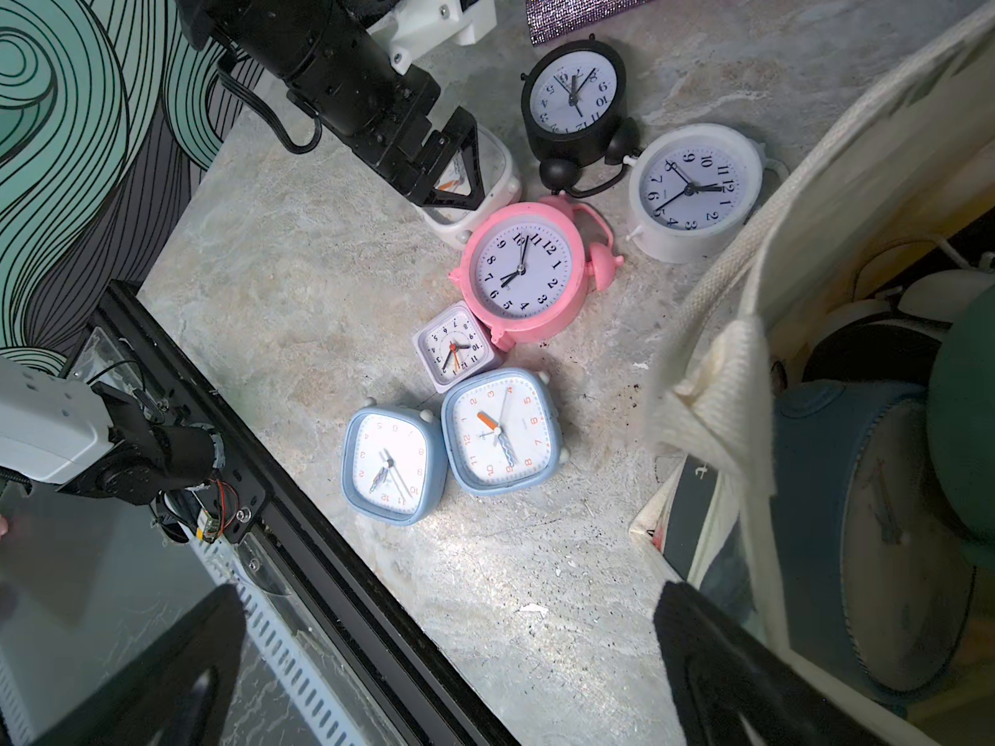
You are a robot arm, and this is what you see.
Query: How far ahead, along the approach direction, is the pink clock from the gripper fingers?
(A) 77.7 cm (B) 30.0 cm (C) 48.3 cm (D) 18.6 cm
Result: B
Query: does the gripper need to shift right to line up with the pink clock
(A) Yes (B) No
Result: A
